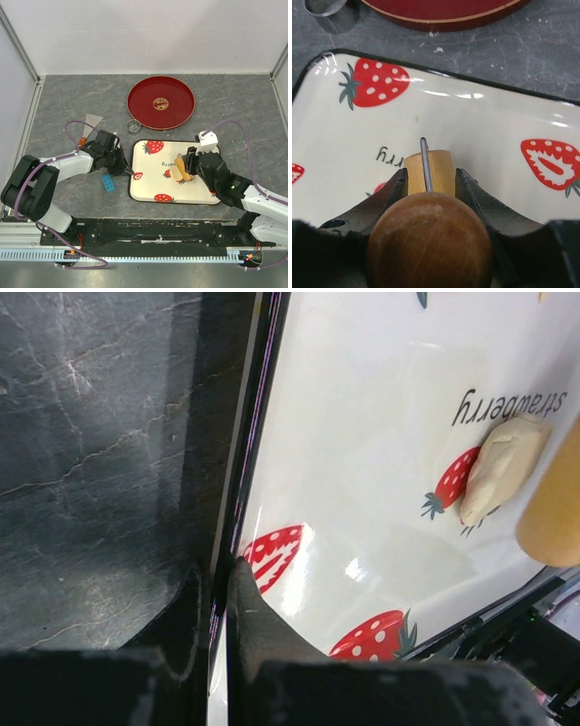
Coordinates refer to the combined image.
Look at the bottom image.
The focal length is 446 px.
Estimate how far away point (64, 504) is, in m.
0.111
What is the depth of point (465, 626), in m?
0.384
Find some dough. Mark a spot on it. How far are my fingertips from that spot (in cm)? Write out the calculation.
Where the fingertips would meet: pixel (219, 570), depth ~ 14.9 cm
Dough: pixel (503, 462), depth ~ 21.7 cm
Forward = object depth - fingertip depth = 21.7 - 14.9 = 6.8 cm
Right of the fingertips ~ 13.9 cm
Down from the fingertips ~ -4.5 cm
Distance = sqrt(forward**2 + right**2 + down**2) = sqrt(6.8**2 + 13.9**2 + (-4.5)**2) = 16.1 cm
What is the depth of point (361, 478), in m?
0.177
